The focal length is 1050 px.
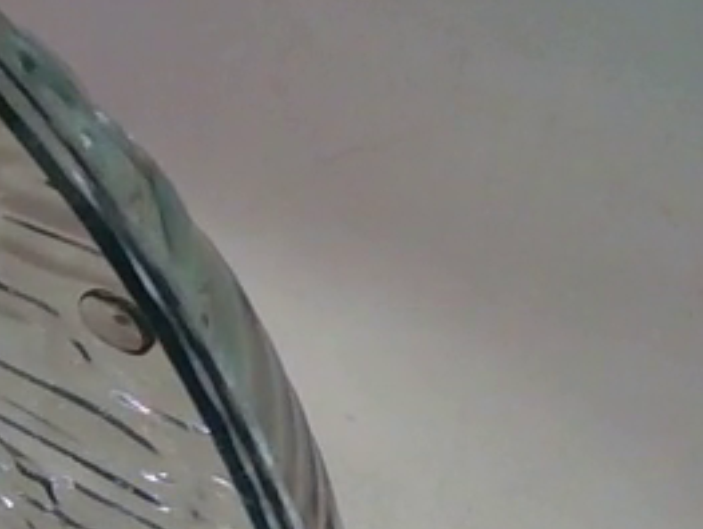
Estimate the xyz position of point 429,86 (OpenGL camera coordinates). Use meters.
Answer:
(0.024, 0.055, -0.342)

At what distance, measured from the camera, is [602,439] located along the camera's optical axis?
292 millimetres

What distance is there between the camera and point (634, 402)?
0.289 metres

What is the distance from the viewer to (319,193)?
359mm

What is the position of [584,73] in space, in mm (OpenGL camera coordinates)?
(67, 55, -313)

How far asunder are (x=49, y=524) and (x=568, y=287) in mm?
205

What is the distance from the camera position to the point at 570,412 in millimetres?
298

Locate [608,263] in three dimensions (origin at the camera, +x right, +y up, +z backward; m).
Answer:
(0.073, 0.000, -0.300)

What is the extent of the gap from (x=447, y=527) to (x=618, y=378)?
69 mm

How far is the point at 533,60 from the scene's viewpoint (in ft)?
1.061

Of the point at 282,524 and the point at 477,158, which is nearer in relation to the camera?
the point at 282,524

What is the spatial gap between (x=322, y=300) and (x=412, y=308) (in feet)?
0.114

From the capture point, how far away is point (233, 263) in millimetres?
374

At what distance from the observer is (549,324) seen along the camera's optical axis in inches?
12.07

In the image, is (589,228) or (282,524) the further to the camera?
(589,228)

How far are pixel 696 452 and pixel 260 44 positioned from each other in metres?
0.207

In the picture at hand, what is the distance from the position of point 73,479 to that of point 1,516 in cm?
1.9

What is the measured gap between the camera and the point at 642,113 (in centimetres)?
30.2

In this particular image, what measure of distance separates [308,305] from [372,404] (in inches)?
1.65

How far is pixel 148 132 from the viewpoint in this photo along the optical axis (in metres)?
0.407
